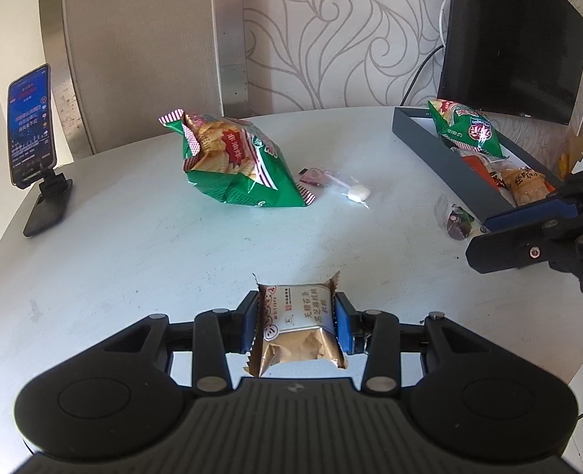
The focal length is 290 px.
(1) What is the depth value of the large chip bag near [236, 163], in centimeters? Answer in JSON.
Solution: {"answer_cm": 21.5}
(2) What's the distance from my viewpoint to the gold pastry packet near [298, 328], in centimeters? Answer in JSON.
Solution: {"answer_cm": 12.7}
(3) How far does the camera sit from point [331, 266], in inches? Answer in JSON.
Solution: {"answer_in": 8.4}
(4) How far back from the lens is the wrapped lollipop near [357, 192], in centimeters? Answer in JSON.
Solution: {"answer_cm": 27.2}
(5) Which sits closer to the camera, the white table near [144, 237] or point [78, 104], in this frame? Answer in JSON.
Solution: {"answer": "white table near [144, 237]"}
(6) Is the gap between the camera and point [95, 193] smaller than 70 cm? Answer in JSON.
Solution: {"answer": true}
